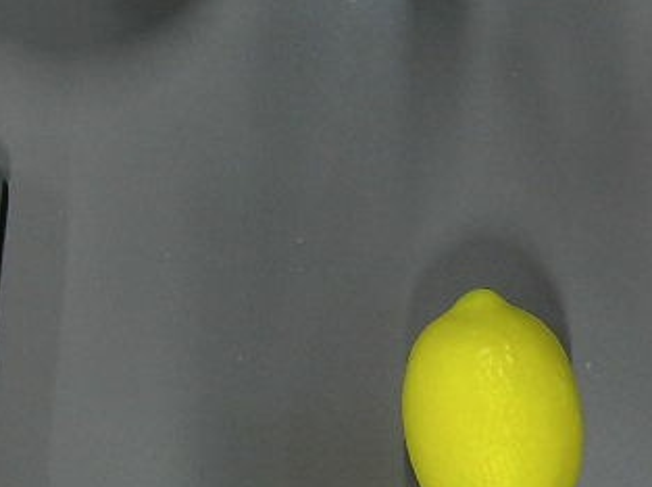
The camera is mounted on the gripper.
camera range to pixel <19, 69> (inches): 16.3
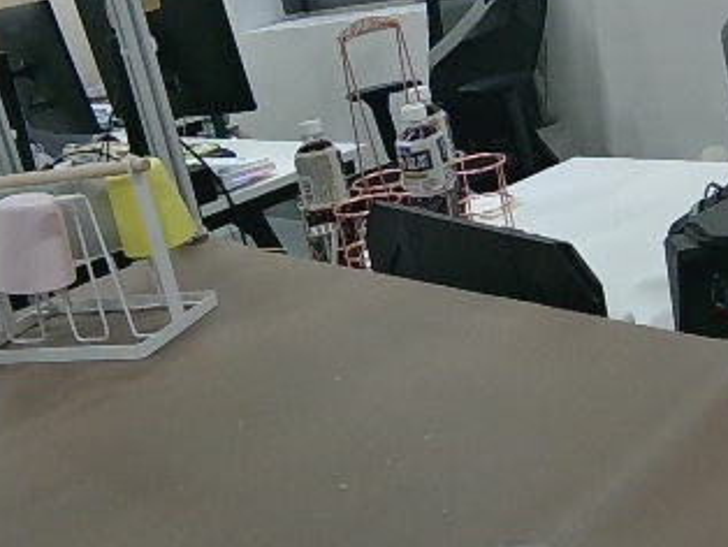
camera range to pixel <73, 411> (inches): 36.9
